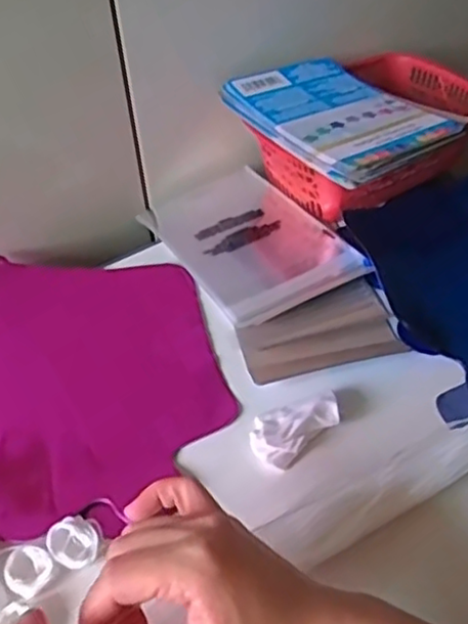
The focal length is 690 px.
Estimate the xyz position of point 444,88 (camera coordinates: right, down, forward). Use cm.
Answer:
(21.4, -22.7, 68.1)

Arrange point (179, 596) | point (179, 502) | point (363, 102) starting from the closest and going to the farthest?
point (179, 596) < point (179, 502) < point (363, 102)

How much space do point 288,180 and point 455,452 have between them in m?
0.302

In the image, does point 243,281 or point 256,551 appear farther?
point 243,281

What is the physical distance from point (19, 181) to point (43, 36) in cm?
14.9

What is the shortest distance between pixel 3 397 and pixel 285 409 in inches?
7.63

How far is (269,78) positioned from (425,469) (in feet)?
1.253

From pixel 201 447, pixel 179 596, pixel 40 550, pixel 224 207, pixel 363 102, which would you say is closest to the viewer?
pixel 179 596

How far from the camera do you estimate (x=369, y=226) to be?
0.591 m

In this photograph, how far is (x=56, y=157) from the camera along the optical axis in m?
0.725

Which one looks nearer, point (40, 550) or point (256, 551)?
point (256, 551)

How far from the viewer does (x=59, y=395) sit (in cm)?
48.6

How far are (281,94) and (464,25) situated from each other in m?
0.344

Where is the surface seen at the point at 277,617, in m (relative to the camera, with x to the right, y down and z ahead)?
(0.018, 0.124, 0.292)

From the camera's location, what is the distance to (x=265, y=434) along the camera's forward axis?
0.449 metres

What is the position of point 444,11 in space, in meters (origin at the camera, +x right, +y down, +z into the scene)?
(0.250, -0.356, 0.788)

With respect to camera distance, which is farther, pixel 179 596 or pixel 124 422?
pixel 124 422

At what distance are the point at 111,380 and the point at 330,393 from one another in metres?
0.150

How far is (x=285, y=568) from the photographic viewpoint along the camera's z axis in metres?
0.311

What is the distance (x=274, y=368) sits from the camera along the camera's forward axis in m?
0.492

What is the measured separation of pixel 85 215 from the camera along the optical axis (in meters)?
0.742

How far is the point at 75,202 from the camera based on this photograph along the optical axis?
0.737 meters

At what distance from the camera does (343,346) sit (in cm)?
50.5
